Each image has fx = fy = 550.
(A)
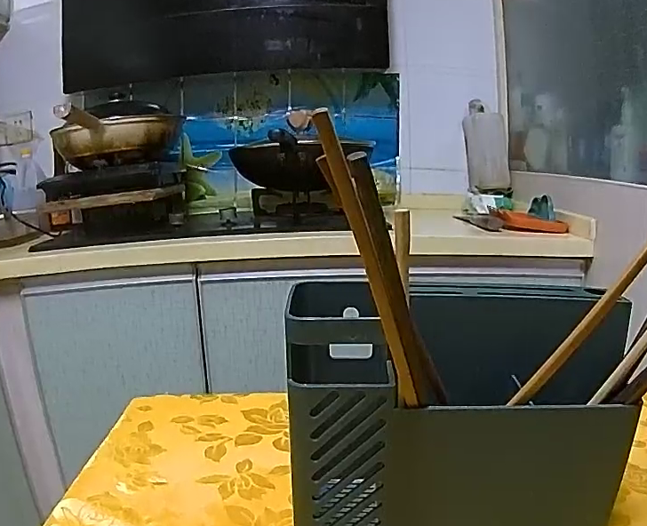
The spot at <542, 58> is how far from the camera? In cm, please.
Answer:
120.6
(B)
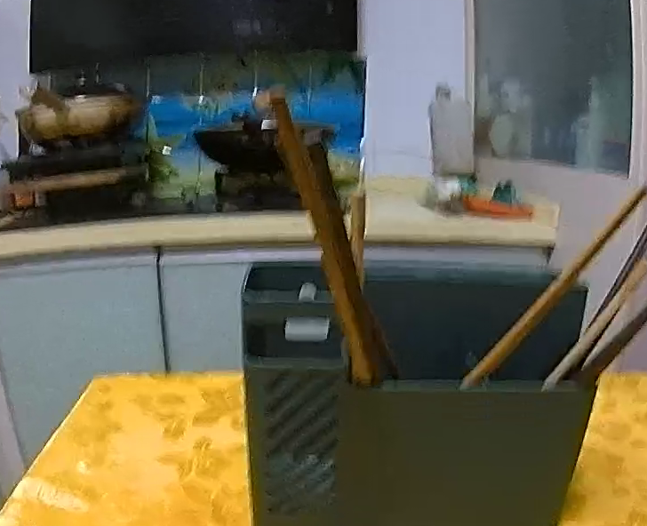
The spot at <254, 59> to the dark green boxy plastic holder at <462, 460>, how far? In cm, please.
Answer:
135.0
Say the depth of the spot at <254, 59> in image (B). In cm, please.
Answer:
143.5
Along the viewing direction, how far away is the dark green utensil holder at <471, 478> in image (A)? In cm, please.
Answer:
28.4
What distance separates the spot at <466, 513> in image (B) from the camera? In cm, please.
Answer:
30.8
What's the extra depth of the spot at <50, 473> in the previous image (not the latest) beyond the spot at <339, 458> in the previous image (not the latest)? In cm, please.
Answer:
75.9
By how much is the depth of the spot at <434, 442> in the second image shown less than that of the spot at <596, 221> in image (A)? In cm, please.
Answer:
68.0
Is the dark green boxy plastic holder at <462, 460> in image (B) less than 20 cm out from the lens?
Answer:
No.
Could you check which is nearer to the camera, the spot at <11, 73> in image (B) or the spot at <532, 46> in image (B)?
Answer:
spot at <532, 46> in image (B)
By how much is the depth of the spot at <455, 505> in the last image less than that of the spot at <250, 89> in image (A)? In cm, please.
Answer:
115.3
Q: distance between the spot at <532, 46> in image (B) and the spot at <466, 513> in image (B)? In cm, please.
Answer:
110.0
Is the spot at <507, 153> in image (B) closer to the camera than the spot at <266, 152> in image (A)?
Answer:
No.
